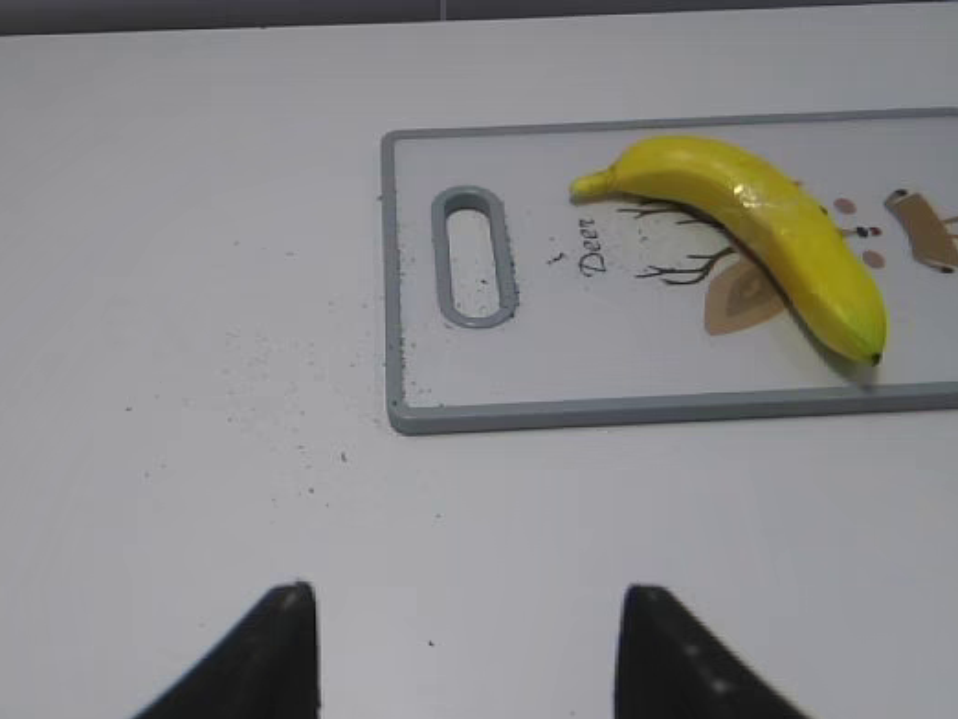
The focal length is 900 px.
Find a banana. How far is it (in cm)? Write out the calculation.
Location: (769, 215)
Endpoints: (624, 153), (884, 304)
Span in the image = sqrt((884 - 624)^2 + (304 - 153)^2) = 301 px
Physical span ≈ 15.7 cm
Depth = focal length * physical span / span in the image = 900 * 15.7 / 301 = 46.9 cm
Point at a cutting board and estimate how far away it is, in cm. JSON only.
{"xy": [606, 312], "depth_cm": 45.1}
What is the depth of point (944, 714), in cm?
32.6
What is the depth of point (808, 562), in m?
0.365
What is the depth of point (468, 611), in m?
0.357
